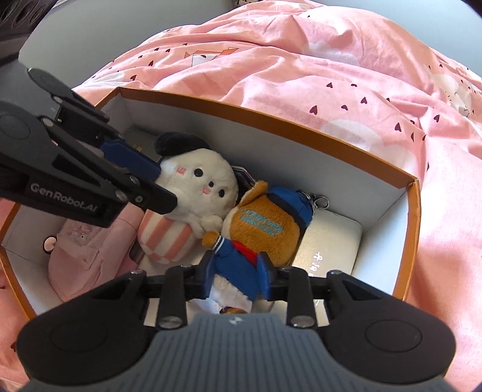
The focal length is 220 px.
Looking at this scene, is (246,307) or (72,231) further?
(72,231)

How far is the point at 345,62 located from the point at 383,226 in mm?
400

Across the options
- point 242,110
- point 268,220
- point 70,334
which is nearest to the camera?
point 70,334

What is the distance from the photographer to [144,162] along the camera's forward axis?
0.18m

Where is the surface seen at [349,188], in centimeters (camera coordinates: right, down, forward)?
(9.1, -1.1, 16.7)

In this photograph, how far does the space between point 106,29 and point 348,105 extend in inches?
55.94

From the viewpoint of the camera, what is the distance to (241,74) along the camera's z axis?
0.33 metres

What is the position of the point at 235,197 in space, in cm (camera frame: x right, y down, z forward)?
(-0.1, -0.4, 20.8)

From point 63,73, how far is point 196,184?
4.423 feet

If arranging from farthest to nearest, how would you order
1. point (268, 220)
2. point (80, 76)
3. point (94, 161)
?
point (80, 76)
point (268, 220)
point (94, 161)

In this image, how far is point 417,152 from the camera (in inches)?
8.80

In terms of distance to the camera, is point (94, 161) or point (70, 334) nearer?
point (70, 334)

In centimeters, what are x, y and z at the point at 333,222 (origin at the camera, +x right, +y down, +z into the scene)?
(9.1, 1.9, 20.1)

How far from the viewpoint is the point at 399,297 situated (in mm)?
90

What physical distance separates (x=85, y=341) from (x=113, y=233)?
158mm

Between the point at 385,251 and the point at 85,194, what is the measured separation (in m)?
0.19

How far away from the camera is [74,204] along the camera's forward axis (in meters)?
0.07

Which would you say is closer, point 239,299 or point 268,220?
point 239,299

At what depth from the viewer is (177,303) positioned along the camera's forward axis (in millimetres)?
67

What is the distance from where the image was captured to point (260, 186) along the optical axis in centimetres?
19.2

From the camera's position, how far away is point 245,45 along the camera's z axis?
0.42 meters

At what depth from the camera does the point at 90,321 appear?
4.9cm

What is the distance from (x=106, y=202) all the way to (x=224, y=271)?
100 mm
